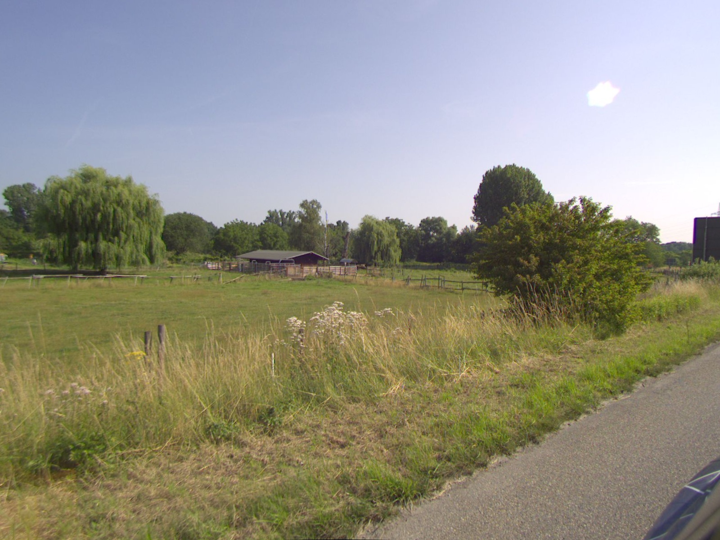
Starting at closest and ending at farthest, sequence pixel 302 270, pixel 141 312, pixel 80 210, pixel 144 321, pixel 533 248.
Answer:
pixel 533 248, pixel 144 321, pixel 141 312, pixel 80 210, pixel 302 270

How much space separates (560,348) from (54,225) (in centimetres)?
5852

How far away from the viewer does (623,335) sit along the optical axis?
11180 mm

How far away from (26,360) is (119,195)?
46490mm

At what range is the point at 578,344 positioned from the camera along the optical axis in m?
9.57

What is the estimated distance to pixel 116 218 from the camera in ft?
172

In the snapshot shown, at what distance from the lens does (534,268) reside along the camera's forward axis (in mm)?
12238

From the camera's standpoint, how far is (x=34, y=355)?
44.3 feet

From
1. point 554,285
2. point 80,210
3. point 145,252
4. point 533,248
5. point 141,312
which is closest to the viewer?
point 554,285

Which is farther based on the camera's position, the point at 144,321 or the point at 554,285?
the point at 144,321

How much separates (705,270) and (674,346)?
2677 centimetres

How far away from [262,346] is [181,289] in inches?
1090

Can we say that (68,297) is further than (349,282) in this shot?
No

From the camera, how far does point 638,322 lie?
12.8m

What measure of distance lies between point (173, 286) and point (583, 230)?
41.3 meters

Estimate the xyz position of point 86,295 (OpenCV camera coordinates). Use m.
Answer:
(-21.33, 1.93, 33.82)

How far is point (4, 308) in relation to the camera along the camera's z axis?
79.2ft

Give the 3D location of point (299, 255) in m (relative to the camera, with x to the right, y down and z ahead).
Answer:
(-10.16, -2.30, 74.20)

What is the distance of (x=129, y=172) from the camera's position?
55731mm

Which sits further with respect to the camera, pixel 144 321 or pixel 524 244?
pixel 144 321

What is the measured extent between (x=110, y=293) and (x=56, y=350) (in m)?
23.9

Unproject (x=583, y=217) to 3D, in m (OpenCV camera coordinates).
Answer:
(6.42, -1.47, 13.15)

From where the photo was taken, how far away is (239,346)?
49.5 feet
